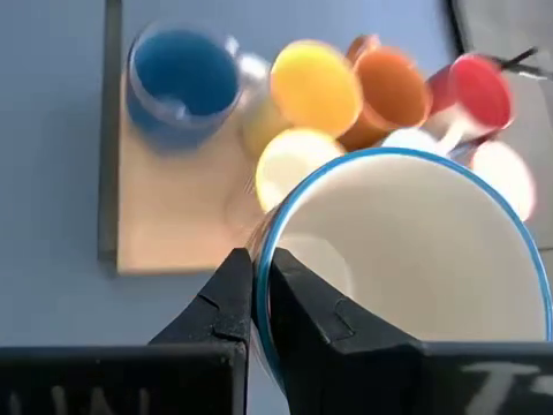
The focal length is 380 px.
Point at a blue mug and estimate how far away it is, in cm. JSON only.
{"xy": [186, 78], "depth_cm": 32.5}
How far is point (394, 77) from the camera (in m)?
0.378
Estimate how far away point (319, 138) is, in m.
0.315
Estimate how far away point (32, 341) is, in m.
0.335
